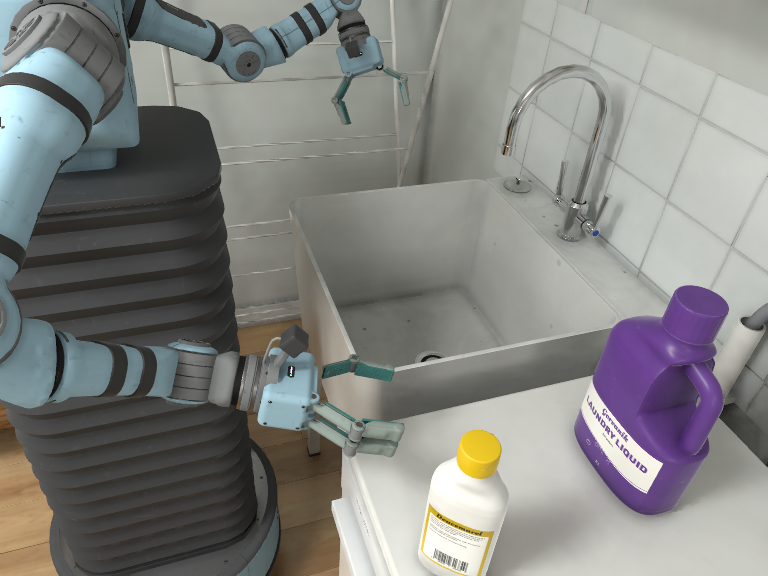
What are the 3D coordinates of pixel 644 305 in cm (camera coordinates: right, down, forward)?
(47.4, 3.2, 110.3)

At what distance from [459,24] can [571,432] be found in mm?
1272

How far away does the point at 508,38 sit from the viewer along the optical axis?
1485mm

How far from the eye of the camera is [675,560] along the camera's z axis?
0.72 meters

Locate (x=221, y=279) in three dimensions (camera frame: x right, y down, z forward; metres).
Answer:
(-0.255, -0.013, 0.950)

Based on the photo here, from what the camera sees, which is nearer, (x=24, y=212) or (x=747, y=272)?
(x=24, y=212)

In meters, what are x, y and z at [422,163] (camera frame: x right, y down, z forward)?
(0.134, -0.432, 2.103)

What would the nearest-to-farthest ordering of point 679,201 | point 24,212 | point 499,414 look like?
1. point 24,212
2. point 499,414
3. point 679,201

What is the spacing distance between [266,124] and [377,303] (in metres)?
0.69

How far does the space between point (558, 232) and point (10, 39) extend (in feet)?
3.28

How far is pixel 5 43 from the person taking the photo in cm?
65.9

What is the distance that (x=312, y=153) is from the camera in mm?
1944

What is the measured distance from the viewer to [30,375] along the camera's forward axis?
1.646 feet

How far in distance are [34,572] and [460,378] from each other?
4.079 feet

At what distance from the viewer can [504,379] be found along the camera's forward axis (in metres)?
1.04

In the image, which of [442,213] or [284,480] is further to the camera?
[284,480]

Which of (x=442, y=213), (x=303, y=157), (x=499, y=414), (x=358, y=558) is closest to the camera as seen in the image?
(x=358, y=558)

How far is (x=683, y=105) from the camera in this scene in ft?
3.32

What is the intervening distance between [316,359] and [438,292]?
41.1 centimetres

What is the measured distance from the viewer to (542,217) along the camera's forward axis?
1.33 metres

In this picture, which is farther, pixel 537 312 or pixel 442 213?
pixel 442 213

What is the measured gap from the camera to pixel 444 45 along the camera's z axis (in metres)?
1.82

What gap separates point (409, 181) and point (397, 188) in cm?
74.8
